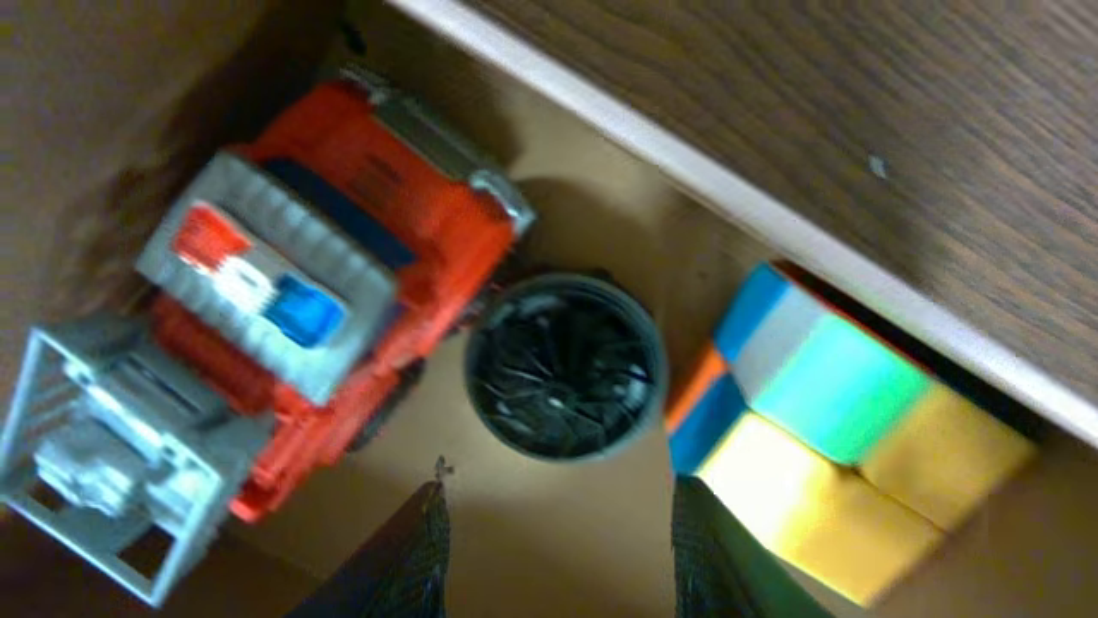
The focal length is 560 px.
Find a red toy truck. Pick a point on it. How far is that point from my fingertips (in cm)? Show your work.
Where the fingertips would meet: at (542, 511), depth ≈ 9.5 cm
Red toy truck: at (294, 327), depth ≈ 9.5 cm
Forward = object depth - fingertip depth = 9.5 - 9.5 = 0.0 cm
Right of the fingertips ≈ -4.2 cm
Down from the fingertips ≈ -3.1 cm
Straight-line distance = √(forward² + right² + down²) = √(0.0² + (-4.2)² + (-3.1)²) = 5.2 cm
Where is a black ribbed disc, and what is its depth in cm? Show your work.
Position in the image: (565, 364)
Edges: (464, 367), (666, 367)
Size in pixels = 666 - 464 = 202 px
Physical size ≈ 5.1 cm
Distance = focal length × physical size / size in pixels = 560 × 5.1 / 202 = 14.1 cm
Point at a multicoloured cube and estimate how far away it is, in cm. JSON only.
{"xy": [841, 421], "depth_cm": 11.0}
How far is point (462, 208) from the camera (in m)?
0.12
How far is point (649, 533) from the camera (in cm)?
18.0
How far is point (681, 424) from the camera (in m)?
0.14
